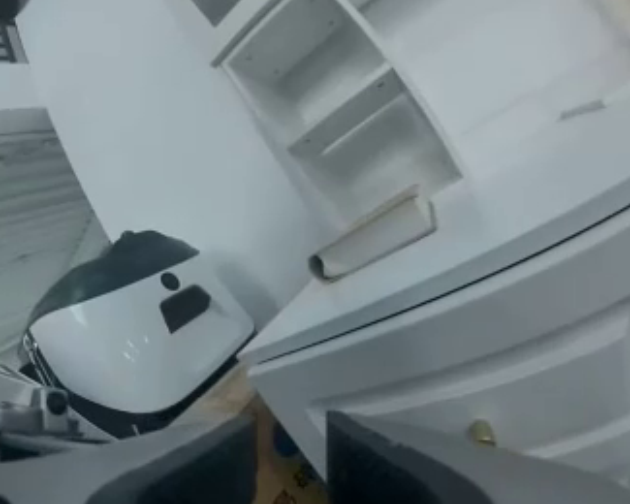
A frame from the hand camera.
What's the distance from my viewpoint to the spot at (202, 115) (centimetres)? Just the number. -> 90.2
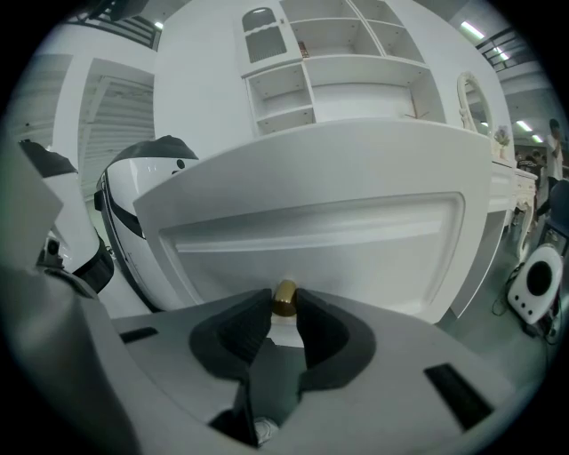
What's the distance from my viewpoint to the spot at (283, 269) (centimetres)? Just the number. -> 10.7
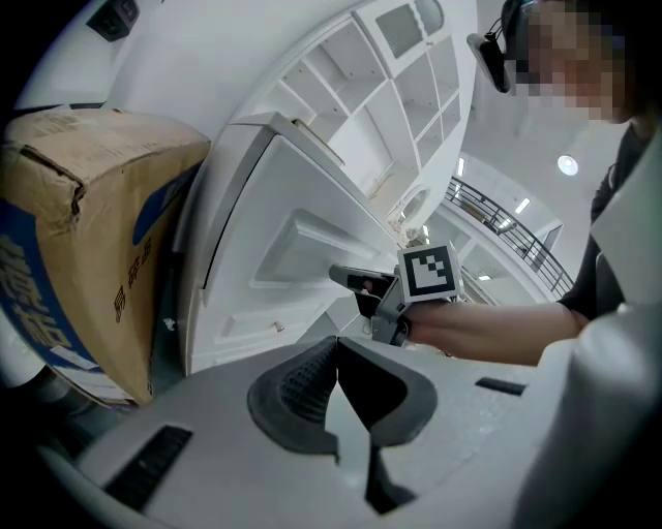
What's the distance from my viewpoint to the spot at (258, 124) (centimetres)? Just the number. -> 12.5
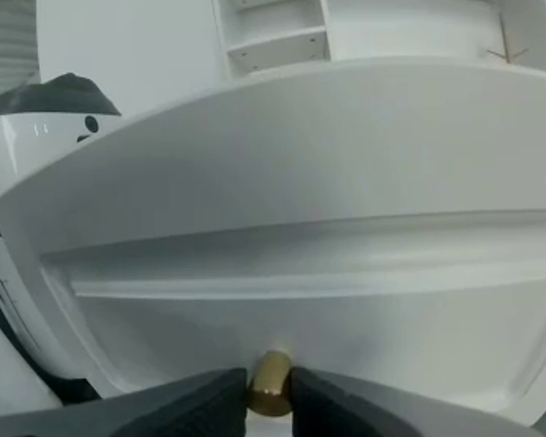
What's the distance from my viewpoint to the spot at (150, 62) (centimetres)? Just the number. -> 83.9
